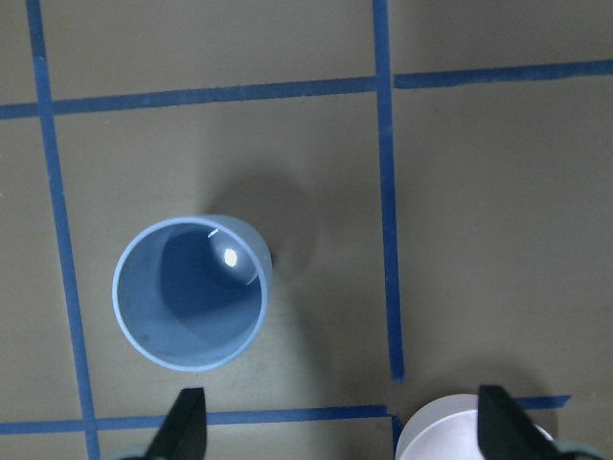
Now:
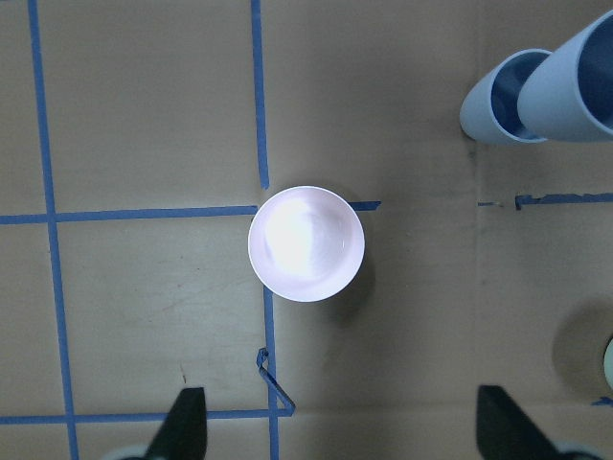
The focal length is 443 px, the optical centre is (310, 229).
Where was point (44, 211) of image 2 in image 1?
[79, 416]
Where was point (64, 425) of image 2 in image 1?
out of view
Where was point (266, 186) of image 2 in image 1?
[400, 375]
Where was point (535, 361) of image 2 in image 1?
out of view
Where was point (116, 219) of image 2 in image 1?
hidden
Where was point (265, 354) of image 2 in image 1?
out of view
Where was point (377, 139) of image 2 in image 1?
[570, 308]
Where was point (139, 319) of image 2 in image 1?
out of view
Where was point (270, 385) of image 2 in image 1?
out of view
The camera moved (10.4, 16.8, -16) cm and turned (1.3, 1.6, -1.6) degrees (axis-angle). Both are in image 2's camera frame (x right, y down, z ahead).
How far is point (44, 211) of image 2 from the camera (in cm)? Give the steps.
Same point in image 1: (79, 416)
Lens distortion: small
With the camera's turn undone = (79, 416) rotated by (-1.3, -1.6, 1.6) degrees = (55, 424)
Parallax in y = 424 - 211 = 213 px
Pixels from centre = 424 - 229 = 195 px
Depth = (focal length * move down - pixels from centre * move ahead) / parallax = (443 * 16.8 - 195 * (-16)) / 213 = (7442.4 - (-3120)) / 213 = 10562.4 / 213 = 49.6 cm
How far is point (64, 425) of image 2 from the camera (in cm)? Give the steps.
Same point in image 1: out of view, so can't triangulate
Depth: about 52.2 cm
